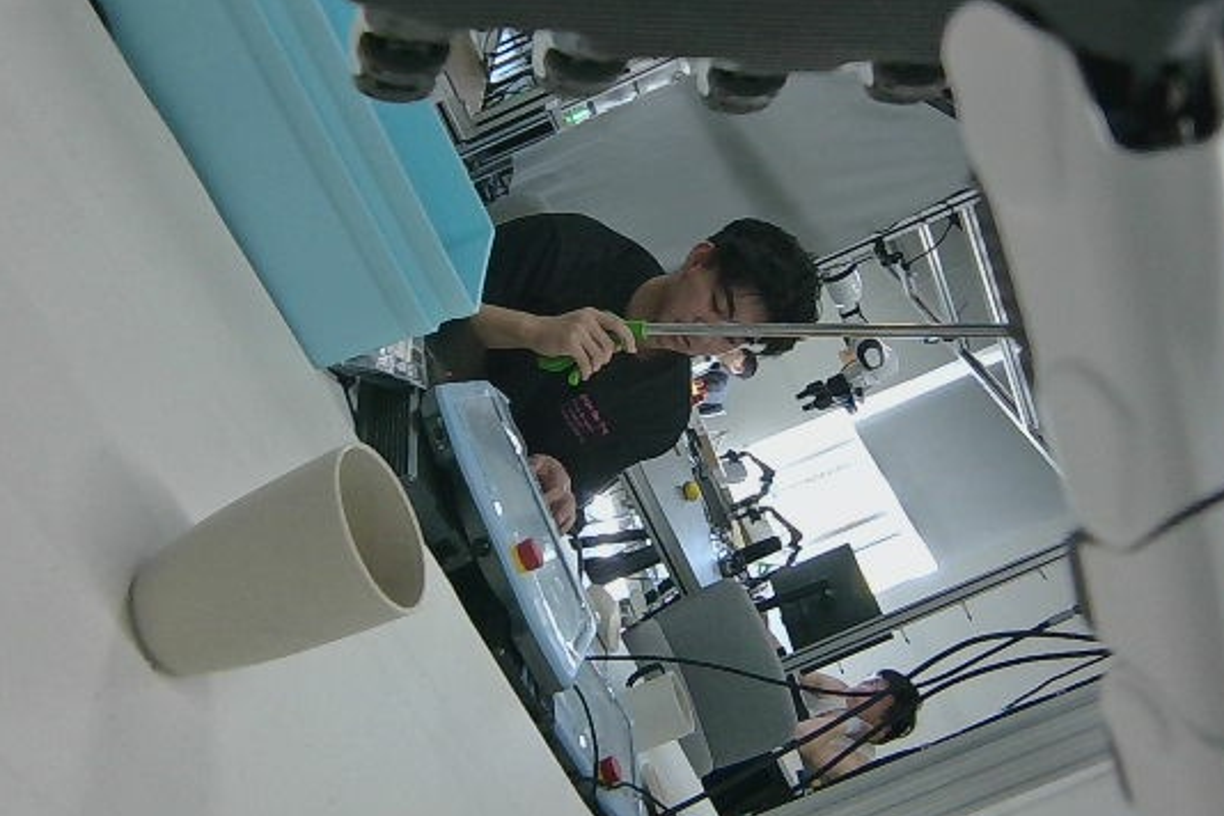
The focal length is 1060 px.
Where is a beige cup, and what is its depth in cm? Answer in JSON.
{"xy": [278, 560], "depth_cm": 42.4}
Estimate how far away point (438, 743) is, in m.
0.68
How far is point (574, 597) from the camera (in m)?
1.07
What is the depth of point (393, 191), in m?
0.70
